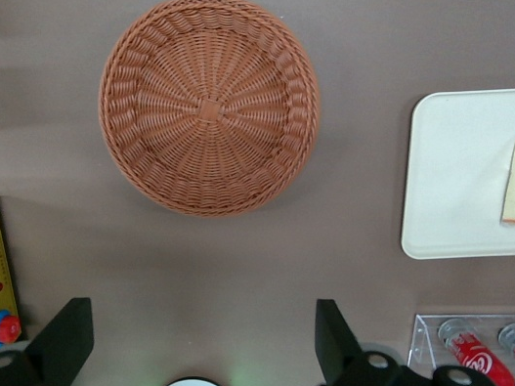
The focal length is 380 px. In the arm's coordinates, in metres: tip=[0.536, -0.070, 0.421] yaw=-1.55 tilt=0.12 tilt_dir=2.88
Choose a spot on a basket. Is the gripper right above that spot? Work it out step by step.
Basket: pixel (209, 95)
Going straight down, the gripper lands at: (234, 141)
Error right in the picture ≈ -0.034 m
Error up in the picture ≈ 0.066 m
Picture right, in the arm's axes = (cos(yaw), sin(yaw)) = (cos(-1.55), sin(-1.55)) = (0.021, -1.000)
Picture up, in the arm's axes = (-sin(yaw), cos(yaw)) = (1.000, 0.021)
Move = error right · picture right + error up · picture up = -0.034 · (0.021, -1.000) + 0.066 · (1.000, 0.021) = (0.065, 0.035) m
New position = tip + move = (0.536, -0.070) + (0.065, 0.035) = (0.601, -0.035) m
Distance to move = √(0.065² + 0.035²) = 0.074 m
Lined up (within 0.02 m)? 0.074 ≥ 0.02, so no
